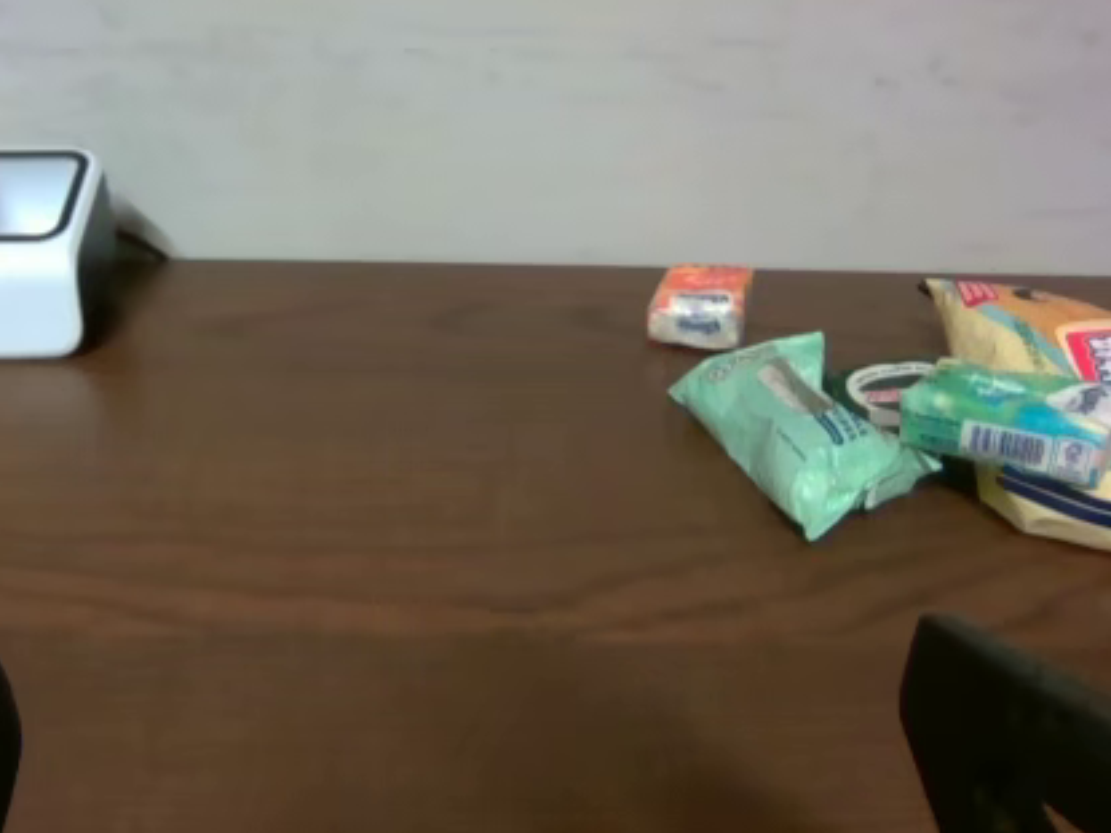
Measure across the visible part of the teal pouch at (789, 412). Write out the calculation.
True span ≈ 10.0 cm
Opposite edges: (734, 352), (875, 506)
Apparent span = sqrt((875 - 734)^2 + (506 - 352)^2) = 209 px
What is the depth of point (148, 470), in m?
0.404
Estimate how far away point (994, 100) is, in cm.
55.4
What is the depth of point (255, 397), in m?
0.458
